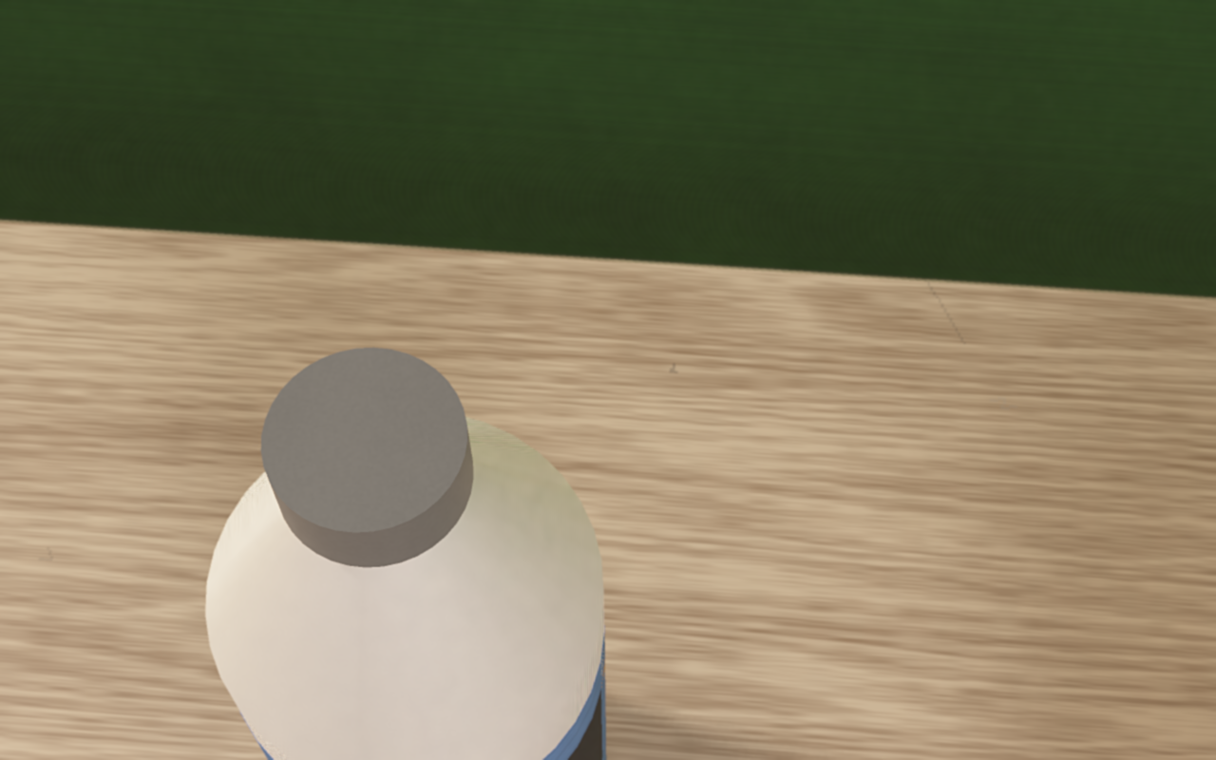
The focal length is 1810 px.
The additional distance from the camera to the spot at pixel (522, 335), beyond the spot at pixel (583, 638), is 185 millimetres.
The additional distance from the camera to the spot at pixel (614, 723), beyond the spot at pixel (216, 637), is 133 millimetres.
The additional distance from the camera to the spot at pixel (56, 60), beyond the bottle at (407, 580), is 467 millimetres.
